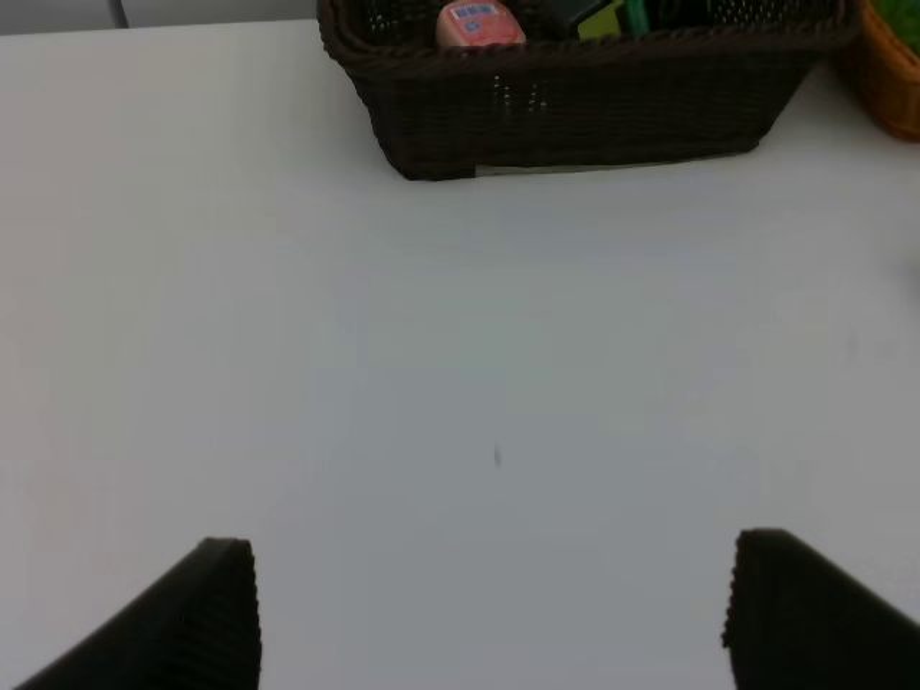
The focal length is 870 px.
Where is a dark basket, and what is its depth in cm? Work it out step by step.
Position in the image: (577, 109)
Opposite edges: (355, 90), (797, 90)
Apparent size = 797 - 355 = 442 px
Physical size: about 25.6 cm
Distance from the camera = focal length * physical size / apparent size = 870 * 25.6 / 442 = 50.4 cm
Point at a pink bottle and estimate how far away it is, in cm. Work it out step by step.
Position in the image: (475, 25)
Opposite edges: (437, 25), (517, 21)
Apparent size = sqrt((517 - 437)^2 + (25 - 21)^2) = 80 px
Physical size: about 5.1 cm
Distance from the camera = focal length * physical size / apparent size = 870 * 5.1 / 80 = 55.5 cm
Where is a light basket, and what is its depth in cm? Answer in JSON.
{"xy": [894, 74], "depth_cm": 54.4}
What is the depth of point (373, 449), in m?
0.43
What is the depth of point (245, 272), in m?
0.50
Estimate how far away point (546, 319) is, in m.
0.48
